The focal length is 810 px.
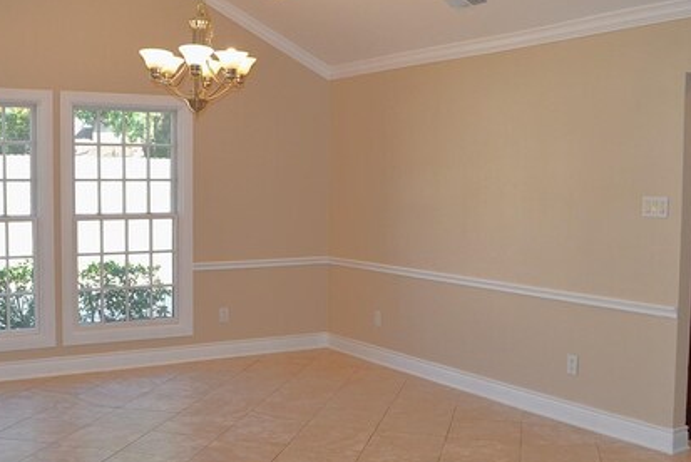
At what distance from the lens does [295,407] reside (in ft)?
17.8

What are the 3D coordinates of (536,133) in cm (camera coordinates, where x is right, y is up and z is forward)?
(124, 64, 539)

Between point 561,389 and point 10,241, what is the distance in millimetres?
4063

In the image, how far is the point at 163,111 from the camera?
6509 millimetres

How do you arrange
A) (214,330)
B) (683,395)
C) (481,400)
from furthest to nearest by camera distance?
(214,330), (481,400), (683,395)

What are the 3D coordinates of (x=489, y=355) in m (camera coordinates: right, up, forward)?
(1.01, -0.88, 5.80)

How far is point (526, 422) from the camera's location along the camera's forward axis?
524 centimetres

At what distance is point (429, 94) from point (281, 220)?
5.82ft

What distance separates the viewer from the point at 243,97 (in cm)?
681

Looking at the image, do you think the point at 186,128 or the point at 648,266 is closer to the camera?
the point at 648,266

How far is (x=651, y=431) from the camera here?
4782mm

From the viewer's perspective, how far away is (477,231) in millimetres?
5839

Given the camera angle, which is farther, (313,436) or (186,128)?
(186,128)

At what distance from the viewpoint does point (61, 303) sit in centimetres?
605

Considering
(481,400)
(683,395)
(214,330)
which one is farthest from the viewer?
(214,330)

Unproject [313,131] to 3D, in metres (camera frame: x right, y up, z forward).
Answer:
(-0.29, 0.89, 7.21)

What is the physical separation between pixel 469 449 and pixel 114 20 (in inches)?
161

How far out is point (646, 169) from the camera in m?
4.77

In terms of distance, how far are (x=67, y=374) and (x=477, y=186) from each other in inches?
134

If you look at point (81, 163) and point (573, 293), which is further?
point (81, 163)

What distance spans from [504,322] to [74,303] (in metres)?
3.23

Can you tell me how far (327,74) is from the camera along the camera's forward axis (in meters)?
7.20

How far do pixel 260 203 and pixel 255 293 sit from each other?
0.79 meters
